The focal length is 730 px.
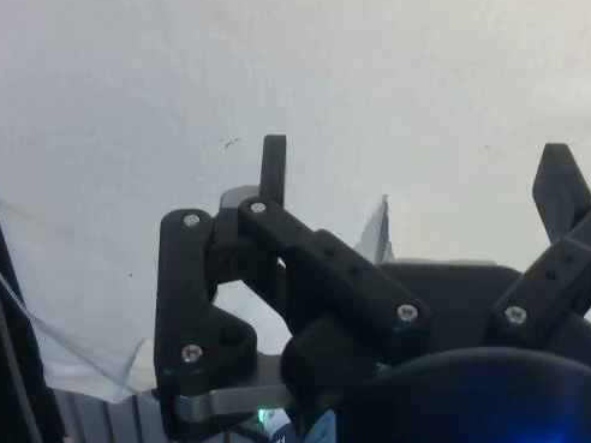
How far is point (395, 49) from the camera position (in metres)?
0.59

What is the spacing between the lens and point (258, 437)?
3.328 ft

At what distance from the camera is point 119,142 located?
0.67 meters

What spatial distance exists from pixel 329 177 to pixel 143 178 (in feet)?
0.57

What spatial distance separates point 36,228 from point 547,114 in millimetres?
499

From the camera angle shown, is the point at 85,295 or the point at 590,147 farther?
the point at 85,295

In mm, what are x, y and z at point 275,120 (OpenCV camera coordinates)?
(-17, -88, 641)

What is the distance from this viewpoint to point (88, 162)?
2.241 ft

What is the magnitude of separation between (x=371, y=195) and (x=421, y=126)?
0.09 metres

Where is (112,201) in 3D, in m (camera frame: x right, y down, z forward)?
(-0.177, -0.019, 0.714)

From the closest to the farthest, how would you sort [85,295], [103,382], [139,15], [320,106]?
[139,15]
[320,106]
[85,295]
[103,382]

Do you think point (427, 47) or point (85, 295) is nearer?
point (427, 47)

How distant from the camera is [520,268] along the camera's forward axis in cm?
74.8

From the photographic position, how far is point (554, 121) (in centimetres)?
62.7

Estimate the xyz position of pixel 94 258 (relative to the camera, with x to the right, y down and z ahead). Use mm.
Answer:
(-210, 39, 772)

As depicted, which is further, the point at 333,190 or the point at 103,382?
the point at 103,382

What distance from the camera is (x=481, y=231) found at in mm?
716

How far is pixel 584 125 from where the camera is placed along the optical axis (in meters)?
0.63

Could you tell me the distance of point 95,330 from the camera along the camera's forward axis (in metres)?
0.85

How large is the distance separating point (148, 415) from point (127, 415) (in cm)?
2.8

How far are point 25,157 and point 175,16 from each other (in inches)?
8.31

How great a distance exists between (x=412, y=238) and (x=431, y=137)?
122 millimetres

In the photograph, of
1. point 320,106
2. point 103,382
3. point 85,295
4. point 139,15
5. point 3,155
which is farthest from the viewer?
point 103,382
